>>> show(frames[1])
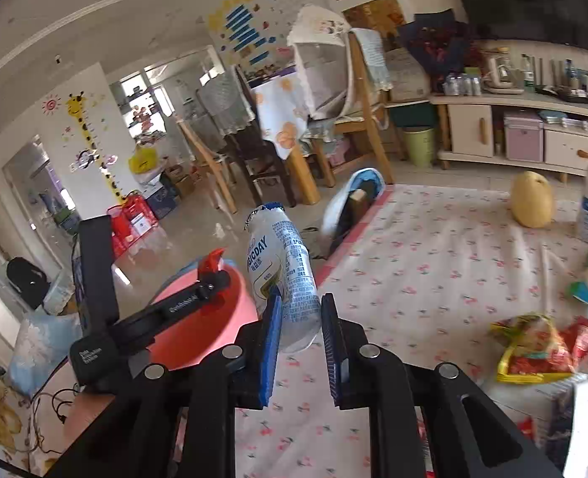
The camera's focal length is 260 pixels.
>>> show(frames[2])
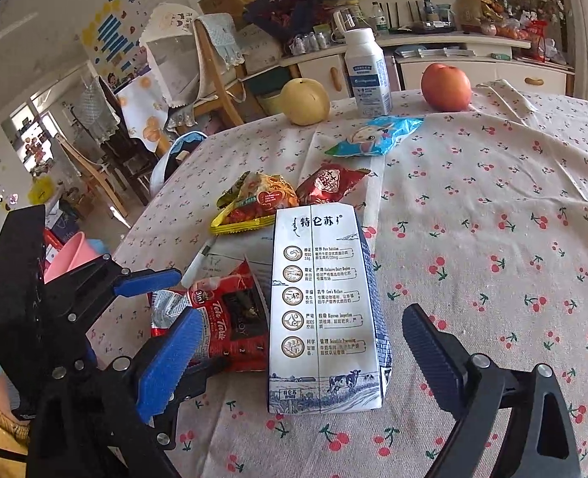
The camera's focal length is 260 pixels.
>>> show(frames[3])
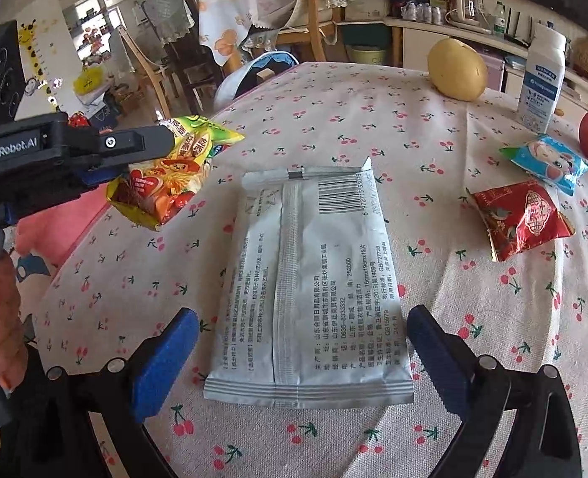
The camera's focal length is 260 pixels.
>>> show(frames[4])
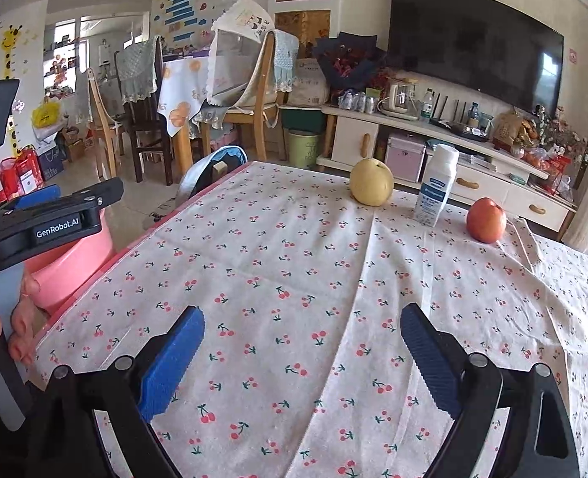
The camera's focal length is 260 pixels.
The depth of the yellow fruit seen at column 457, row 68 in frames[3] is 0.2 metres.
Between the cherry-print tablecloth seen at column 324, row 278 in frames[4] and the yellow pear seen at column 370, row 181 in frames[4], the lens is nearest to the cherry-print tablecloth.
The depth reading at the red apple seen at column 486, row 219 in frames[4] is 0.3 metres.
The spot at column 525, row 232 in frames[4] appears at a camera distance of 0.4 metres.
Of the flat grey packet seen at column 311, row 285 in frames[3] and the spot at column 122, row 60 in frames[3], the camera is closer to the flat grey packet seen at column 311, row 285 in frames[3].
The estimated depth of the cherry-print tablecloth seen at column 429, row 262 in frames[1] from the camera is 0.3 metres.
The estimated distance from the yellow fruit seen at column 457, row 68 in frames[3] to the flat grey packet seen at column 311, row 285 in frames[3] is 0.3 metres.
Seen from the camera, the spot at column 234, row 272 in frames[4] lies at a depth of 0.3 metres.
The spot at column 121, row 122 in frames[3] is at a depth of 2.4 metres.
